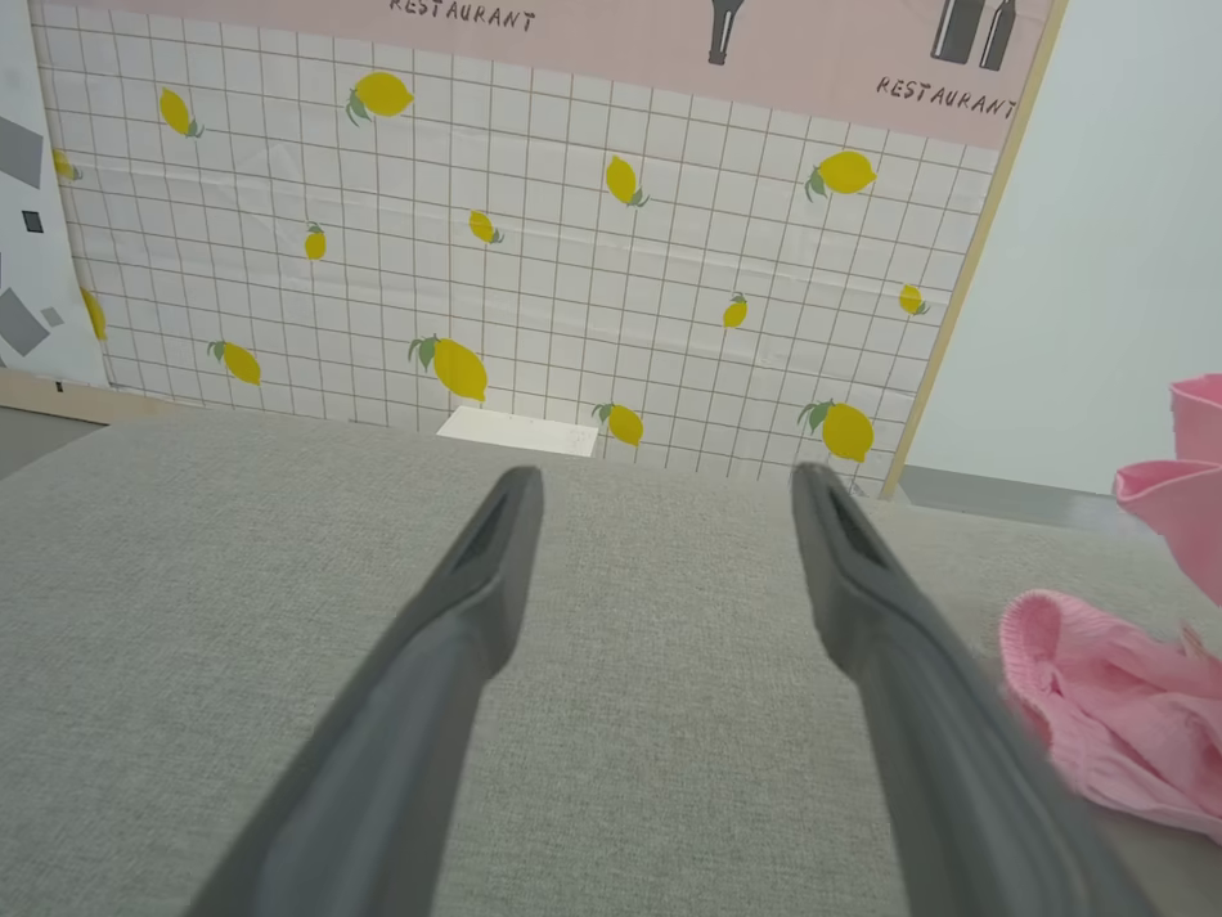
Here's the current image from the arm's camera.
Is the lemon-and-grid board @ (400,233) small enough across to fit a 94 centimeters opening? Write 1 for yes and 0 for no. 1
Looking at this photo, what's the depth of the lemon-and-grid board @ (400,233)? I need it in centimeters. 84.9 centimeters
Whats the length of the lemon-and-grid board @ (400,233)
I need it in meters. 1.247 meters
